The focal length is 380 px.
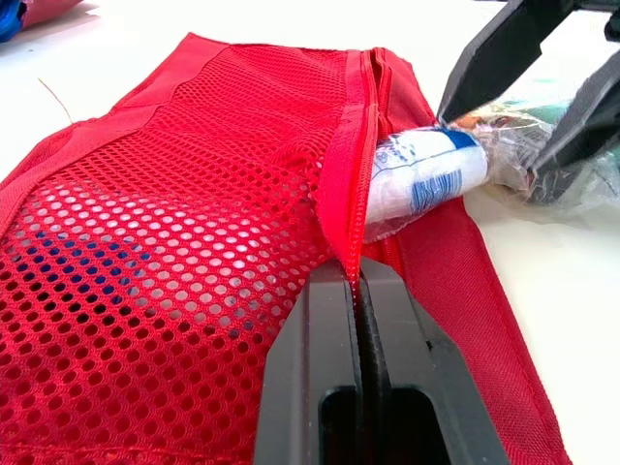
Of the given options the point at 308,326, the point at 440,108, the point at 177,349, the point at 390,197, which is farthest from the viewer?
the point at 440,108

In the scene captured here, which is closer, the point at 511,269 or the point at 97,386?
the point at 97,386

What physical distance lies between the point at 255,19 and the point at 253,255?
37.9 cm

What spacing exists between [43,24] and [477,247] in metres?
0.443

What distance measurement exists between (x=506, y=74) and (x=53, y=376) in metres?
0.187

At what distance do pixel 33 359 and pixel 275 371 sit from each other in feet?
0.196

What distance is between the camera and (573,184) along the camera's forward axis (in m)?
0.163

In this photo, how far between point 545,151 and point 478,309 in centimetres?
6.5

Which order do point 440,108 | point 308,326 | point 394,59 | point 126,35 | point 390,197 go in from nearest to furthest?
point 308,326 < point 390,197 < point 440,108 < point 394,59 < point 126,35

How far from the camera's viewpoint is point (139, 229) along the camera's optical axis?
0.370ft

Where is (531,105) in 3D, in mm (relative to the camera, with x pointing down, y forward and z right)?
(-63, 183, 107)

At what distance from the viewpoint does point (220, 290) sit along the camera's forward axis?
0.319 feet

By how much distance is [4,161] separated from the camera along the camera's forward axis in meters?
0.169

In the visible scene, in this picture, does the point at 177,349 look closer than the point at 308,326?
No

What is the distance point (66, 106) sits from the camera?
221 mm

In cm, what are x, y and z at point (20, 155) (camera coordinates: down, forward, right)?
(-3.7, 17.4, -13.6)

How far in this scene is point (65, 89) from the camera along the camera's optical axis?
241 mm

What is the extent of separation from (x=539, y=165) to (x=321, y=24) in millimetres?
328

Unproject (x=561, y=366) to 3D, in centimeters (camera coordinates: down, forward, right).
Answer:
(3.8, 10.7, 7.1)

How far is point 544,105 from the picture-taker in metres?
0.183

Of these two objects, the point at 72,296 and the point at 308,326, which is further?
the point at 72,296

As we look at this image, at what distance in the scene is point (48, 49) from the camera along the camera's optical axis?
303 mm

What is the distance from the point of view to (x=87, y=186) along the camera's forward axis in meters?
0.128
